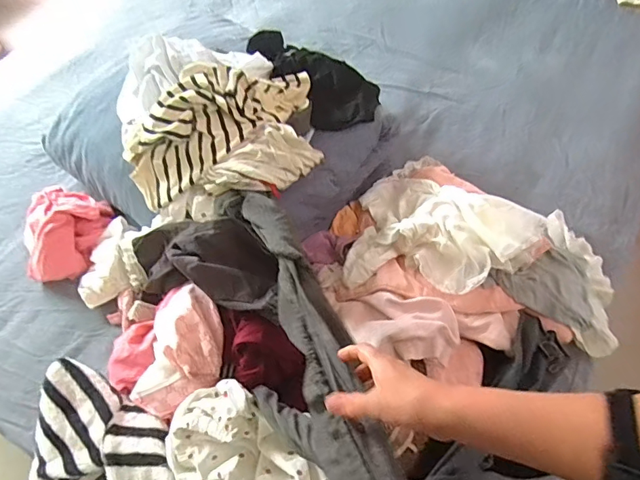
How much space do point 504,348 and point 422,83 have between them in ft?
2.633

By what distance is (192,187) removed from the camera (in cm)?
94.0

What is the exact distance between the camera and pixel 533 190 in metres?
1.120

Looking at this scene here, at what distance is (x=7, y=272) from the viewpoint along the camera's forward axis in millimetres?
1111

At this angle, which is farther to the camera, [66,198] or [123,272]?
[66,198]

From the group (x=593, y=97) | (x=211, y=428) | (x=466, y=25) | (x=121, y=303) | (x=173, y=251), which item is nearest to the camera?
(x=211, y=428)

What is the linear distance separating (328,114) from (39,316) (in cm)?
78.1

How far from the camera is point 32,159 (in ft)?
4.260

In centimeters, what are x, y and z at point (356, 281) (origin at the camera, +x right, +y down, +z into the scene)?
(7.2, 8.3, 92.8)

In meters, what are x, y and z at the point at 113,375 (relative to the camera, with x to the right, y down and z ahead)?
(-0.406, 0.266, 0.917)

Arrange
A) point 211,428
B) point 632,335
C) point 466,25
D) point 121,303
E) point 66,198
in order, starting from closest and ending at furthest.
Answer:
1. point 211,428
2. point 121,303
3. point 66,198
4. point 466,25
5. point 632,335

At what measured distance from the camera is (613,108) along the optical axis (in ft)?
4.031

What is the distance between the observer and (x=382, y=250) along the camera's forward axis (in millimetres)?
930

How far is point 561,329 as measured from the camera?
91.5 centimetres

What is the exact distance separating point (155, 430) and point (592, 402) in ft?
2.339

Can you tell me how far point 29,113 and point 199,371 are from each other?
1.091 metres

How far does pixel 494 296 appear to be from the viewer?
91.9cm

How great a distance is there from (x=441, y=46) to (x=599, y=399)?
4.136 ft

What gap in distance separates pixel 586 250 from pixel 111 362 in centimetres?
100.4

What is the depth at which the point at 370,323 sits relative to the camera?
33.56 inches

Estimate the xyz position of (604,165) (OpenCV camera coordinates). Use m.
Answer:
(0.695, -0.183, 1.141)

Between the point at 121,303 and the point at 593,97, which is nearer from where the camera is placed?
the point at 121,303

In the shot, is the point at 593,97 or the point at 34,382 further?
the point at 593,97
